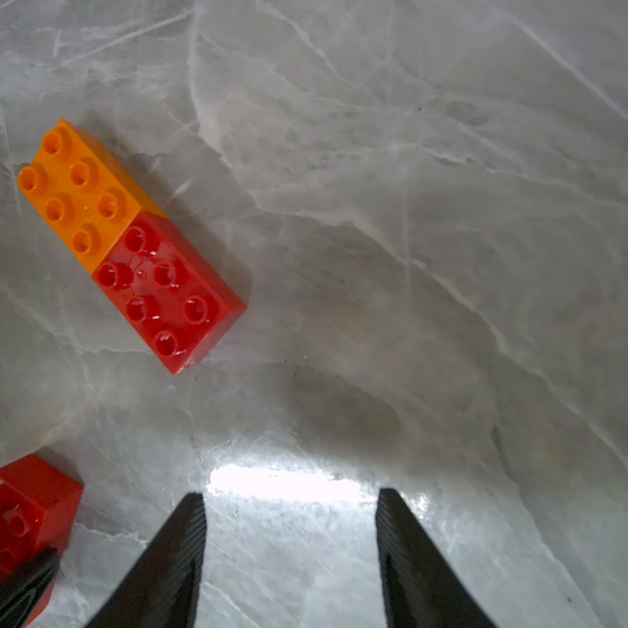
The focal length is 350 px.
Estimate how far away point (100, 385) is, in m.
0.16
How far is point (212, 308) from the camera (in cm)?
12.2
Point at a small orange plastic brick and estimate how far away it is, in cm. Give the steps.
Location: (79, 188)
Edges: (41, 143), (120, 235)
Apparent span = sqrt((120 - 41)**2 + (235 - 143)**2) = 121 px
True span ~ 4.5 cm
Depth = focal length * true span / apparent span = 350 * 4.5 / 121 = 13.0 cm
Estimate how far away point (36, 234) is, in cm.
16.2
